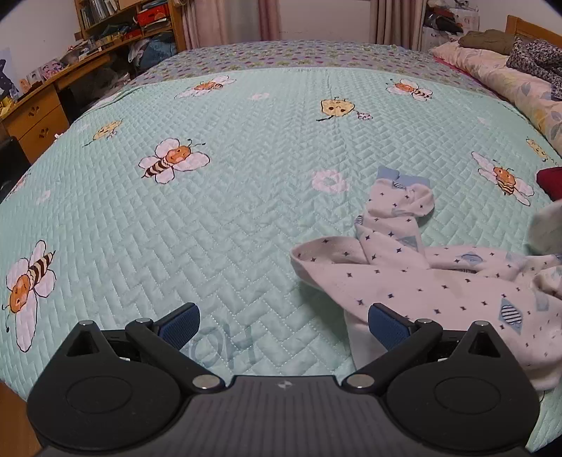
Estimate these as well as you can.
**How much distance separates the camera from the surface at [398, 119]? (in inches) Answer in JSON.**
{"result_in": 17.7}

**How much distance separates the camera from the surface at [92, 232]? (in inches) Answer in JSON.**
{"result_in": 11.6}

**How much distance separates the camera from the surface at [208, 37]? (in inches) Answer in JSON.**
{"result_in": 66.0}

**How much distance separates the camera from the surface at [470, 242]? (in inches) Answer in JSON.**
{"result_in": 10.0}

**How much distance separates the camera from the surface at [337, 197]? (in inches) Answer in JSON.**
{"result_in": 12.1}

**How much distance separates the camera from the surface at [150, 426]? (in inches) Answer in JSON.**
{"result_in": 1.6}

